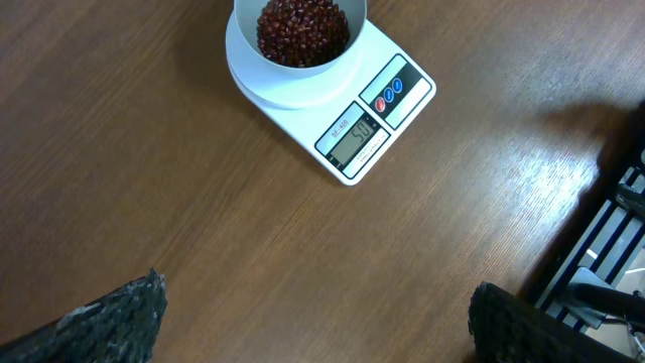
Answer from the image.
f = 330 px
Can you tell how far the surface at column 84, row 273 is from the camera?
The picture puts the surface at column 84, row 273 at a depth of 0.350 m.
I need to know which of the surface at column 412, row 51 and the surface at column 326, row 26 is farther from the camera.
As for the surface at column 412, row 51 and the surface at column 326, row 26, the farther away is the surface at column 412, row 51.
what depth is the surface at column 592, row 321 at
Relative to the camera, the surface at column 592, row 321 sits at a depth of 0.340 m.
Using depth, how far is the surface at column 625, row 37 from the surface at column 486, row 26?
The segment joining the surface at column 625, row 37 and the surface at column 486, row 26 has a length of 0.172 m.
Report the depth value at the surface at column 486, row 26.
The camera's distance to the surface at column 486, row 26 comes out to 0.390 m.
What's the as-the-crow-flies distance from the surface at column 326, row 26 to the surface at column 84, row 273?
Straight-line distance, the surface at column 326, row 26 to the surface at column 84, row 273: 0.366 m.
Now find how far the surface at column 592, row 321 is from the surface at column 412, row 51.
A string stretched from the surface at column 412, row 51 to the surface at column 592, row 321 would measure 0.350 m.
